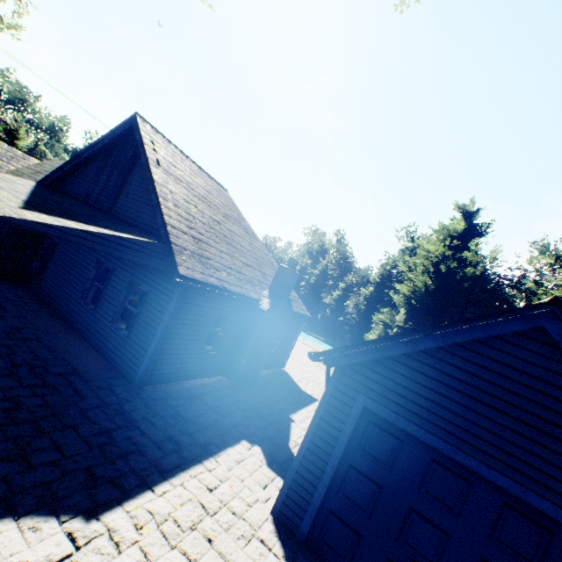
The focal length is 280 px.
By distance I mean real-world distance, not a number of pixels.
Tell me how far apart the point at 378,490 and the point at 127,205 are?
1079 centimetres

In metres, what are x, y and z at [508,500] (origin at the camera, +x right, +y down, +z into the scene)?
(3.51, 3.39, 4.33)

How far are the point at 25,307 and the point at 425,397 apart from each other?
12.4 metres

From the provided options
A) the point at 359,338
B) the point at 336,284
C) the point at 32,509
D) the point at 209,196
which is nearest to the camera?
the point at 32,509

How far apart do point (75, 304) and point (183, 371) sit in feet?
15.1

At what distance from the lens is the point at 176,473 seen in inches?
221

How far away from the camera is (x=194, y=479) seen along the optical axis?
18.6 feet

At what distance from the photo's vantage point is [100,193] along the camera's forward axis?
425 inches

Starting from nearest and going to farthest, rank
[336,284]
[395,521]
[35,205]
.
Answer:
[395,521] → [35,205] → [336,284]

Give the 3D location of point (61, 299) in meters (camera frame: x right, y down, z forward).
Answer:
(-8.12, 0.66, 10.37)

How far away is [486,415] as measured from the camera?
4.62 meters

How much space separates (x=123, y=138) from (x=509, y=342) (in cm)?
1333

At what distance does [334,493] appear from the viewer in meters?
5.34

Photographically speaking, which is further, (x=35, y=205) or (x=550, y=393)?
(x=35, y=205)

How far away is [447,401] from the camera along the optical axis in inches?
192

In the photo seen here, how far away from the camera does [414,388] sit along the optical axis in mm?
5121

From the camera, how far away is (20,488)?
409cm

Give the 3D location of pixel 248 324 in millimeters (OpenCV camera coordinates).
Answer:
(-1355, 1789, 11562)

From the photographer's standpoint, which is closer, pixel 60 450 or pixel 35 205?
pixel 60 450

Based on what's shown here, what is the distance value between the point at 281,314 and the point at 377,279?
3835cm

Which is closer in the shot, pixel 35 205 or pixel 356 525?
pixel 356 525

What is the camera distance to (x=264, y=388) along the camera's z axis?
40.1 feet

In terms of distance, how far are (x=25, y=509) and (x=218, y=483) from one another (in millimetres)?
3161
